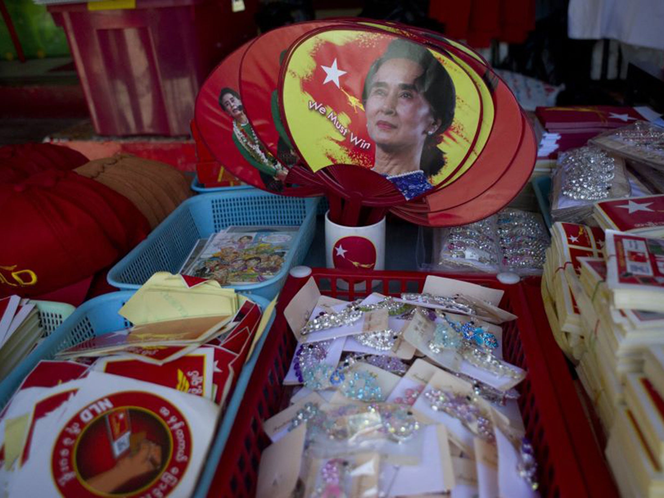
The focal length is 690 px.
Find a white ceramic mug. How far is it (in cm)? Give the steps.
Location: (354, 246)
Edges: (325, 243), (384, 249)
Apparent size = √((384 - 325)² + (249 - 243)²) = 59 px
Physical size ≈ 7.1 cm
Distance = focal length × physical size / apparent size = 690 × 7.1 / 59 = 83.0 cm
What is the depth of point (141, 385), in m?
0.588
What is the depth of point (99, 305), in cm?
75.4
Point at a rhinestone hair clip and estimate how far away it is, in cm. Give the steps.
Location: (360, 420)
Edges: (291, 420), (418, 422)
Apparent size = √((418 - 291)² + (422 - 420)²) = 127 px
Physical size ≈ 11.4 cm
Distance = focal length × physical size / apparent size = 690 × 11.4 / 127 = 61.9 cm
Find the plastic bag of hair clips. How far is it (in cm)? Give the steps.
Location: (362, 431)
Edges: (291, 424), (421, 437)
Apparent size = √((421 - 291)² + (437 - 424)²) = 131 px
Physical size ≈ 11.6 cm
Distance = focal length × physical size / apparent size = 690 × 11.6 / 131 = 61.1 cm
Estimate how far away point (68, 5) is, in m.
1.279
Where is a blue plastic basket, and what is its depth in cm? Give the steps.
Location: (210, 222)
Edges: (111, 268), (314, 212)
Apparent size = √((314 - 111)² + (268 - 212)²) = 211 px
Physical size ≈ 30.0 cm
Distance = focal length × physical size / apparent size = 690 × 30.0 / 211 = 98.1 cm
